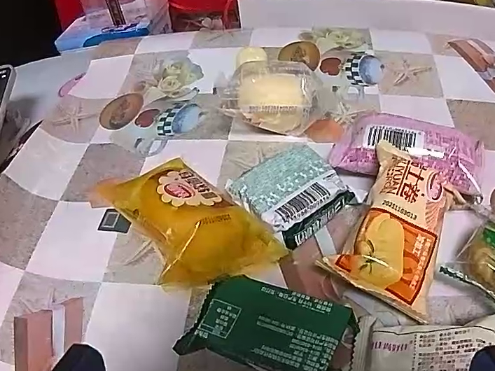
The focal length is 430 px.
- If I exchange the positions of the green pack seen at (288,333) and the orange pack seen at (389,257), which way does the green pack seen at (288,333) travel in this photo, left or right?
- Right
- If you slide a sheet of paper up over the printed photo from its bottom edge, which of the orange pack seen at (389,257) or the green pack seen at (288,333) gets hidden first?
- The green pack
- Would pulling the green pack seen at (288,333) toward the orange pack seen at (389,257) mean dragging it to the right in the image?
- Yes
